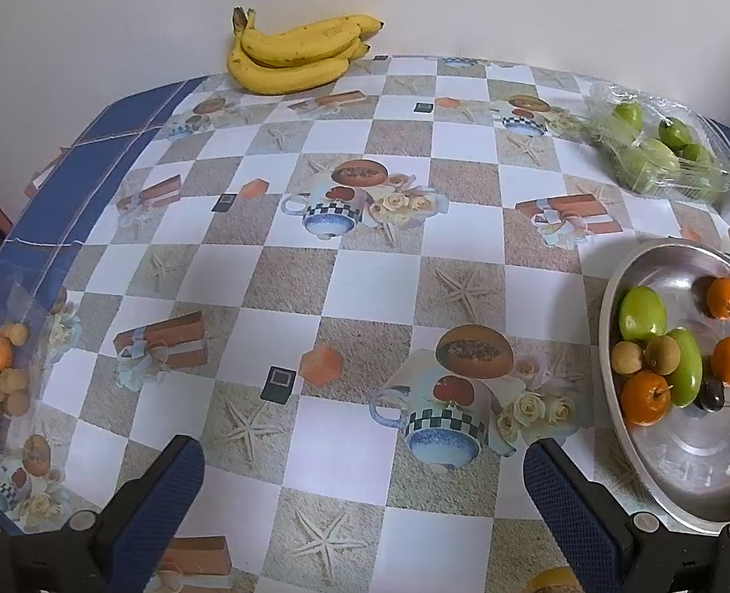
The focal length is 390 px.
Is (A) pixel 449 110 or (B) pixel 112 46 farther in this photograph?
(B) pixel 112 46

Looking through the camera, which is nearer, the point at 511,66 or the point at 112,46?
the point at 511,66

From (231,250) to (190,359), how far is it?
0.105m

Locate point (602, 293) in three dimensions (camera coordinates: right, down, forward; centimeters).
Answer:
(18.8, -0.6, 26.6)

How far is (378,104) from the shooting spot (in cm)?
42.2

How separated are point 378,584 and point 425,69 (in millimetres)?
565

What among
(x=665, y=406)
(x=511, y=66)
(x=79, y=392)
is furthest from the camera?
(x=511, y=66)

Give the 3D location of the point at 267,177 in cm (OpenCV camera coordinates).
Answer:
(-9.8, -12.2, 37.2)

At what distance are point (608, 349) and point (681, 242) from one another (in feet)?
0.478

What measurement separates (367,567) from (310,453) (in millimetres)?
81

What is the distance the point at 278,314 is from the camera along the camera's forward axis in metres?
0.286

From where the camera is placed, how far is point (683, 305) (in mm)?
248

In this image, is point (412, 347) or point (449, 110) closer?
point (412, 347)

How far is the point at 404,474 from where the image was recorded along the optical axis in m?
0.216

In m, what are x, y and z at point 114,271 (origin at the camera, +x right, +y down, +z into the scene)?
(-0.255, -0.029, 0.335)

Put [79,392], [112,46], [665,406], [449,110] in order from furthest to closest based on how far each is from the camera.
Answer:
[112,46], [449,110], [79,392], [665,406]

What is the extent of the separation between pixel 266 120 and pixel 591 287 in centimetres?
40.1

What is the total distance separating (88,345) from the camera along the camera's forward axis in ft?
0.957

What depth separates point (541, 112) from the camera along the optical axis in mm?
393

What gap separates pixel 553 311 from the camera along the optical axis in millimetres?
263

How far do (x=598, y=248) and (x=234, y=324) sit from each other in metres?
0.308

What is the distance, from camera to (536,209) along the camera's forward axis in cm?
31.4

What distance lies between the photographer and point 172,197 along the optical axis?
0.379m
